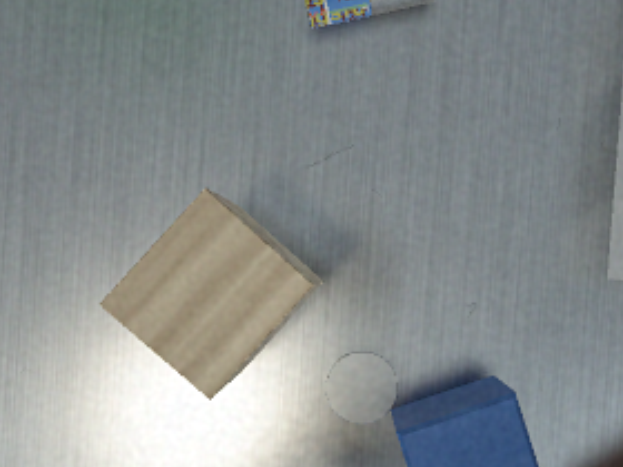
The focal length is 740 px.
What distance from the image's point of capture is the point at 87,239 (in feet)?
0.878

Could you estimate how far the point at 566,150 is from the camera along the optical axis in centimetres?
25.9

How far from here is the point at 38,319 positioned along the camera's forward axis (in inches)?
10.53

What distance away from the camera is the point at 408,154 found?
0.262 metres

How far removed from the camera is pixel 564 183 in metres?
0.258

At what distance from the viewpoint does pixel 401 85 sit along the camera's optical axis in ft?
0.865

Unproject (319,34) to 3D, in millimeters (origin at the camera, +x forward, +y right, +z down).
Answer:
(266, 4, -69)

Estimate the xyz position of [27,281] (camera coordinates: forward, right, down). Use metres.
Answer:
(0.268, -0.096, 0.017)

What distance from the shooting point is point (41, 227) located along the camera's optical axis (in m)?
0.269

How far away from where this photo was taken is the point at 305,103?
26.5cm
